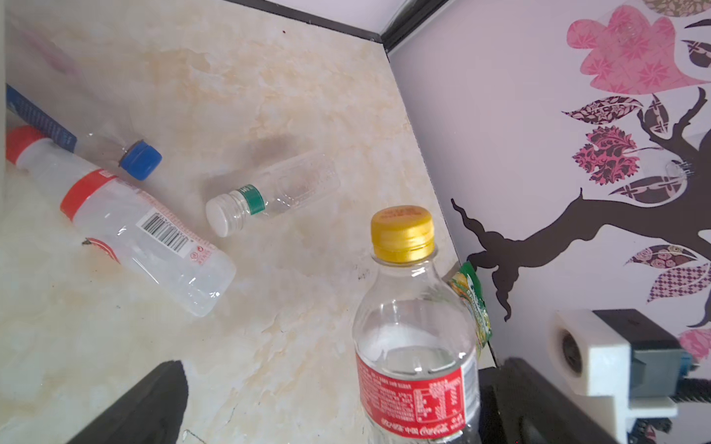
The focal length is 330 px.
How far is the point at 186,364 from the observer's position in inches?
12.30

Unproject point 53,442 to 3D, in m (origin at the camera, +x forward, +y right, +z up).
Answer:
(0.243, -0.221, -0.149)

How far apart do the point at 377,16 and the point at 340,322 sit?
0.589 meters

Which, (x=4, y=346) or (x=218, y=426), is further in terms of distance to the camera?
(x=218, y=426)

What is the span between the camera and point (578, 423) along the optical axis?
0.074m

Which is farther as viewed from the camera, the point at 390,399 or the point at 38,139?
the point at 38,139

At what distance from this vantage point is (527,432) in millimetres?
89

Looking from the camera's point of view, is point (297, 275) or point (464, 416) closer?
point (464, 416)

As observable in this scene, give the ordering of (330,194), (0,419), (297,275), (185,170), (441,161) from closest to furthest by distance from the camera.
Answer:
(0,419)
(185,170)
(297,275)
(330,194)
(441,161)

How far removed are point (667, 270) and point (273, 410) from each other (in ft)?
1.926

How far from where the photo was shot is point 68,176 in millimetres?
248

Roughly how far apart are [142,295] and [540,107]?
2.125 feet

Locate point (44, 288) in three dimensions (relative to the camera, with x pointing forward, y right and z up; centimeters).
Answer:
(25.5, -24.8, -4.9)

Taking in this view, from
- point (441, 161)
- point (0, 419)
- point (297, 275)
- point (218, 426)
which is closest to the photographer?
point (0, 419)

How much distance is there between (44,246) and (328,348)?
11.88 inches

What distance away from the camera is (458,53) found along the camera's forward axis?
0.663m

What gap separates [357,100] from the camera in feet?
1.931

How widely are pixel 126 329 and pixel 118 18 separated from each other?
1.013 feet

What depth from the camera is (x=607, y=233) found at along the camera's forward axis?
564mm

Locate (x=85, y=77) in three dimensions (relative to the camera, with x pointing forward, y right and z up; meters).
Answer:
(0.302, -0.267, 0.134)

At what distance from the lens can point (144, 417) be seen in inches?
3.04

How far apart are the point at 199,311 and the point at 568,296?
0.616 meters

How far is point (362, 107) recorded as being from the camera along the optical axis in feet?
1.940
